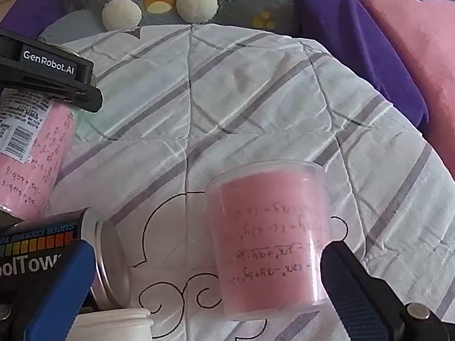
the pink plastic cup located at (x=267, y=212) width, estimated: 2 inches
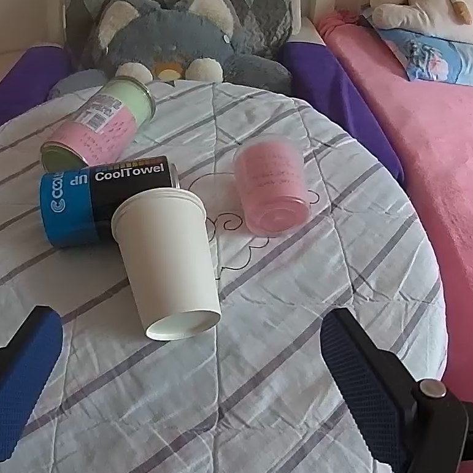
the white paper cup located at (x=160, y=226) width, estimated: 2 inches
